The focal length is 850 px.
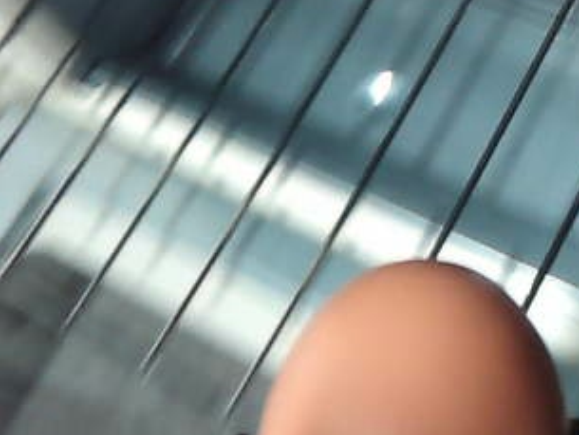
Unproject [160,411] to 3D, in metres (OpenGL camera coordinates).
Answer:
(-0.040, -0.061, -0.273)

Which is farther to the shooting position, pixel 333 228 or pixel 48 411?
pixel 48 411

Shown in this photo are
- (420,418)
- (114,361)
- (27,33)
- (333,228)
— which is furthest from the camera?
(114,361)

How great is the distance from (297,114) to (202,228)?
0.048 metres

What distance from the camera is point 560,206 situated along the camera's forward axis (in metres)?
0.233

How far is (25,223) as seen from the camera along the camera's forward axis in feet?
0.938

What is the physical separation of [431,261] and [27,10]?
0.183 m

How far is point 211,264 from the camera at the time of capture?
25.4 centimetres

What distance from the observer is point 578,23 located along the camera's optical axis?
0.257 m

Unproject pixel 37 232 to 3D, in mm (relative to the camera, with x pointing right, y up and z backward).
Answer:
(-78, -5, -282)

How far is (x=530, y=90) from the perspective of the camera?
25.4 cm

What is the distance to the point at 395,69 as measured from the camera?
0.273 meters

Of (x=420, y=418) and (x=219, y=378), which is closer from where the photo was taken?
(x=420, y=418)

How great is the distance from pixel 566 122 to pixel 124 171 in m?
0.134

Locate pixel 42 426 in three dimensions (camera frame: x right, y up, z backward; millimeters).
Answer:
(-78, -67, -285)

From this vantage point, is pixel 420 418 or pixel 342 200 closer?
pixel 420 418

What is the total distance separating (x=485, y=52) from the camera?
0.869 feet

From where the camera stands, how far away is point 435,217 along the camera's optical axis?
0.783 ft

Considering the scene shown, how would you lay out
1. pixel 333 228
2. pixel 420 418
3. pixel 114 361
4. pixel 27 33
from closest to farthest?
pixel 420 418 < pixel 333 228 < pixel 27 33 < pixel 114 361

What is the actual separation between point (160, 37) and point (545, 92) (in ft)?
0.425

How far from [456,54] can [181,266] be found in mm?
108

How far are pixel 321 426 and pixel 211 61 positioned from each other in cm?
21.1

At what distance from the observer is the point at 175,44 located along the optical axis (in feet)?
0.980
